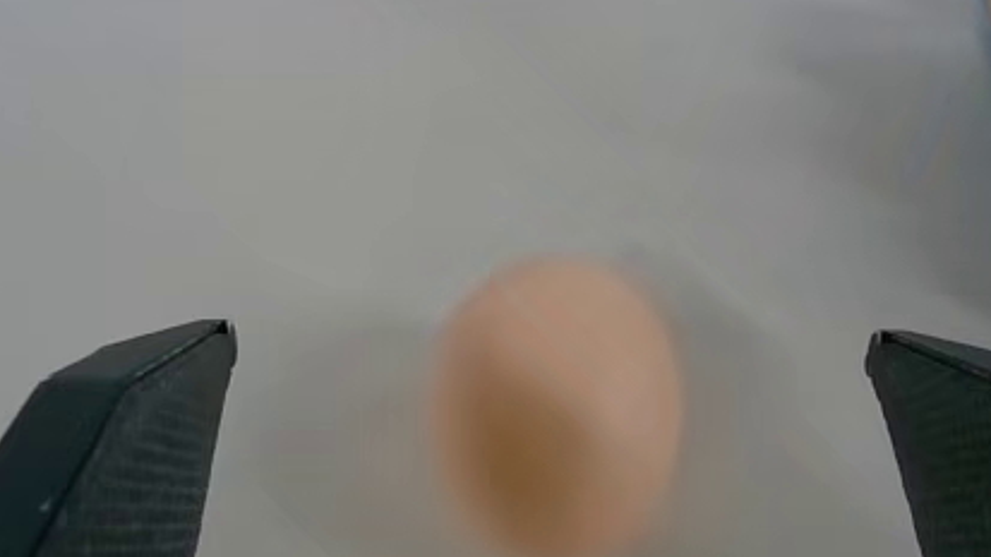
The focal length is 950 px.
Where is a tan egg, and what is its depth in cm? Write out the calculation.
Position in the image: (555, 380)
Opposite edges: (430, 410), (682, 410)
Size in pixels = 682 - 430 = 252 px
True size ≈ 3.7 cm
Depth = focal length × true size / size in pixels = 950 × 3.7 / 252 = 13.9 cm
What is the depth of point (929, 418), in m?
0.09
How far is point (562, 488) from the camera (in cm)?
12.7
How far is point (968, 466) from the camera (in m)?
0.08
